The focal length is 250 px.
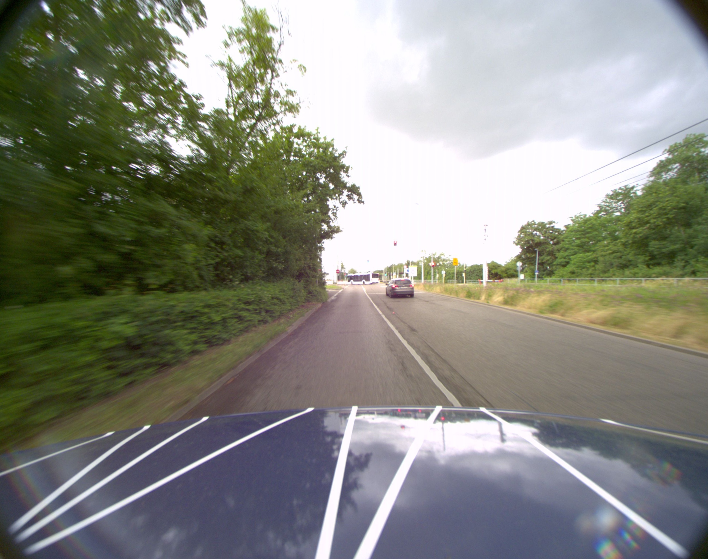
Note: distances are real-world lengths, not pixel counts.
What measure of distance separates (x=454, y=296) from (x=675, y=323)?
1362cm

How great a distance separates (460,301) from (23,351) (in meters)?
16.3

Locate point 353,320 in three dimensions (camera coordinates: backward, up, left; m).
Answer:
(-9.91, -1.54, 0.07)

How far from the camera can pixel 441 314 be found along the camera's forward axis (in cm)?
1085

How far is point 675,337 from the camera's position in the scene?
5088 millimetres

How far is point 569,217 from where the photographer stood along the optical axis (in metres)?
40.6

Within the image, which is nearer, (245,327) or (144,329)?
(144,329)

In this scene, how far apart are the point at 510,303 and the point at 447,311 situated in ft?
9.01

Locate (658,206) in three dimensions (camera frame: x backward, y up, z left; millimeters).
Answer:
(-24758, 7527, -30195)

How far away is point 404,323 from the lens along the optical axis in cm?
905

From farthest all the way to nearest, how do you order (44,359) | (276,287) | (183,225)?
1. (276,287)
2. (183,225)
3. (44,359)

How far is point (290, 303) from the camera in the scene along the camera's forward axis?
1063 cm

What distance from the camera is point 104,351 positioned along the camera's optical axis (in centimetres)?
290

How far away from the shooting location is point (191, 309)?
4.62 meters

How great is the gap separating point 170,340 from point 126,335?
0.82 meters

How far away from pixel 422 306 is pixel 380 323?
5436mm

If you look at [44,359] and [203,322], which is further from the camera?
[203,322]

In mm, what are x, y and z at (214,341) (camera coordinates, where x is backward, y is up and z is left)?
(-5253, -1250, 2970)

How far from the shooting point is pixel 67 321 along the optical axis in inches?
117

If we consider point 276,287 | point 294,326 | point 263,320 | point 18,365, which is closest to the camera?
point 18,365

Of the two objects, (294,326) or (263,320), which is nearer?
(263,320)

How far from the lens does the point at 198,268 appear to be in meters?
5.65

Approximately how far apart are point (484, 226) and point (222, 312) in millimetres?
29808
